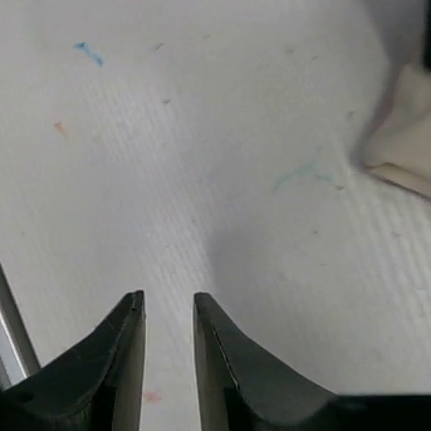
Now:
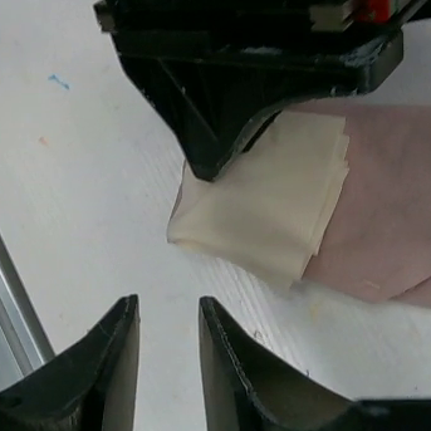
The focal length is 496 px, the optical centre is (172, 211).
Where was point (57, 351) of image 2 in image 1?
hidden
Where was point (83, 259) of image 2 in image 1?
[99, 285]
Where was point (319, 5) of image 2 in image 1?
out of view
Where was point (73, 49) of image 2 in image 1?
[113, 12]
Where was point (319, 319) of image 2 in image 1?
hidden
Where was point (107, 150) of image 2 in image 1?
[146, 154]
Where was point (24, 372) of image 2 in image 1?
hidden
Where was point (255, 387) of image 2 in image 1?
on the gripper
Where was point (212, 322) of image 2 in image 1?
on the gripper
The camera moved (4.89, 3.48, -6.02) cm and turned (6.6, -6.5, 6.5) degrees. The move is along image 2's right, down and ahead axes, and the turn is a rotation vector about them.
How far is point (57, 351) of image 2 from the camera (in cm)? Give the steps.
Same point in image 1: hidden, so can't triangulate
Estimated depth: about 28.9 cm
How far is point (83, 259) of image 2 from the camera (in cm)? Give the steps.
Same point in image 1: (99, 285)
Lens distortion: small
Without the rotation = (99, 285) rotated by (-6.6, 6.5, -6.5) degrees = (167, 348)
Shift in y = 348 - 259 = 89 px
Pixels from centre = 348 - 211 = 137 px
Depth = (focal length * move down - pixels from centre * move ahead) / shift = (496 * 3.48 - 137 * (-6.02)) / 89 = (1726.08 - (-824.74)) / 89 = 2550.82 / 89 = 28.7 cm
